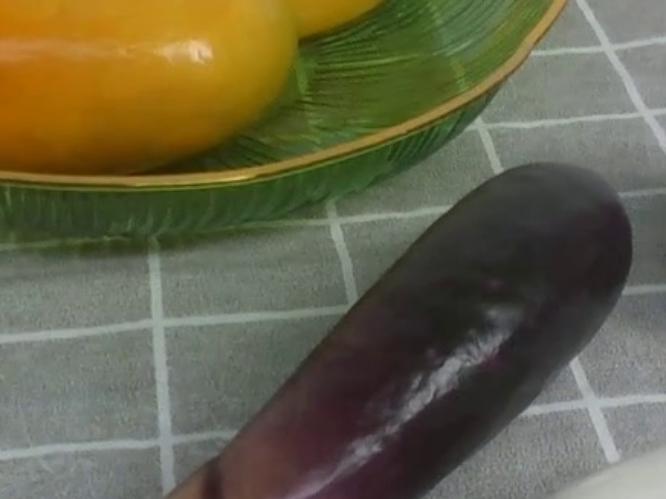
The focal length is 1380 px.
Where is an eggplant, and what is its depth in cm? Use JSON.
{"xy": [492, 299], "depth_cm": 28.7}
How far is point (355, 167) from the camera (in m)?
0.345
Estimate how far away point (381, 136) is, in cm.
33.8
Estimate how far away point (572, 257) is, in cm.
29.9
